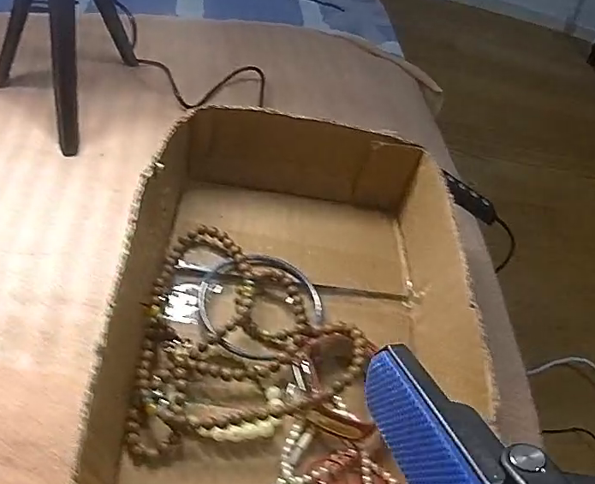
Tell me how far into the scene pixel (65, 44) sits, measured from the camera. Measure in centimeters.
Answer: Roughly 33.8 cm.
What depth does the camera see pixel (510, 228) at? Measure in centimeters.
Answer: It's roughly 95.3 cm from the lens.
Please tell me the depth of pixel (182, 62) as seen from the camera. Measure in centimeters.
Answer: Around 47.2 cm.
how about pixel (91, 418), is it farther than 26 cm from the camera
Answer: no
